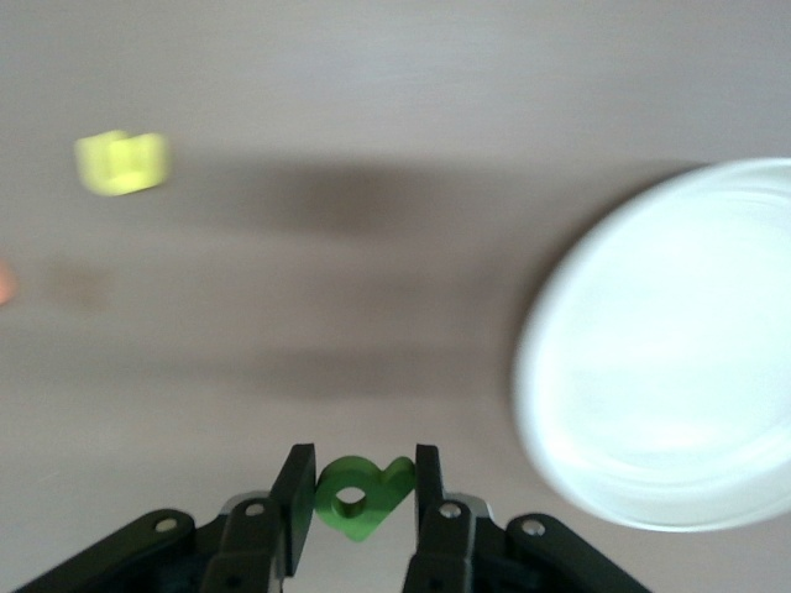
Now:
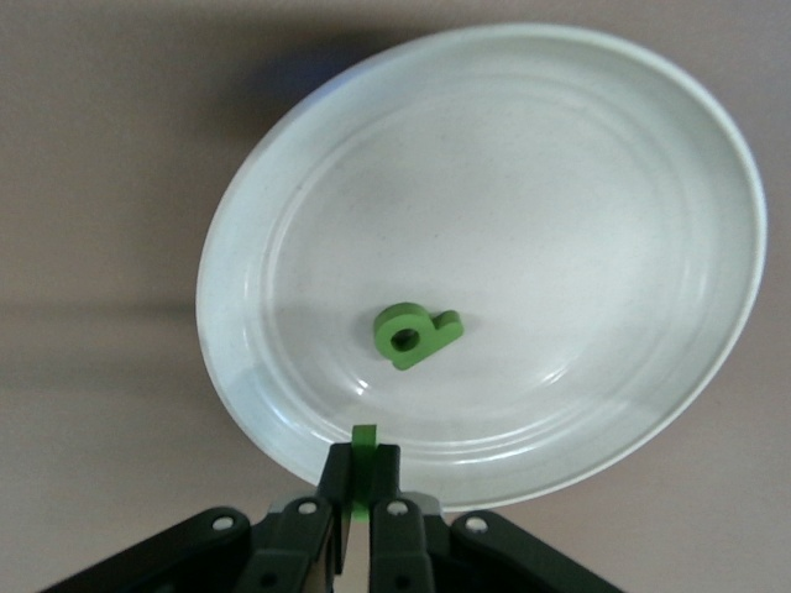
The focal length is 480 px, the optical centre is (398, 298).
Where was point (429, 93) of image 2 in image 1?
[697, 197]
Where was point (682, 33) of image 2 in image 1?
out of view
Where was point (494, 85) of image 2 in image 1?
[738, 192]
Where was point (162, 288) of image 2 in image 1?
[472, 332]
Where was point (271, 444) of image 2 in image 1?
[543, 458]
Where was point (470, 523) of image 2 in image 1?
on the gripper
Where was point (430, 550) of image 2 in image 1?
on the gripper
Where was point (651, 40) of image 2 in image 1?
out of view
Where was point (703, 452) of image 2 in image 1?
out of view
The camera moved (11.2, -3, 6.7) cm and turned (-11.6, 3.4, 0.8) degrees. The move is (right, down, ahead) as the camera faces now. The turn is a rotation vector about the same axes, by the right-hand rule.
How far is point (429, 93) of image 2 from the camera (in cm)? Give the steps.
Match in image 1: (697, 197)
Lens distortion: small
With the camera's turn undone = (697, 197) rotated by (11.6, -3.4, -0.8) degrees = (675, 91)
Parallax in x = 675 - 429 = 246 px
Pixels from centre = 675 - 398 = 277 px
Depth = (focal length · move right - pixels from centre · move ahead) / parallax = (480 · 11.2 - 277 · 6.7) / 246 = (5376 - 1855.9) / 246 = 3520.1 / 246 = 14.3 cm
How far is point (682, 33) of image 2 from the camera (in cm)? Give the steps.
Match in image 1: out of view, so can't triangulate
Depth by eye ≈ 14.8 cm
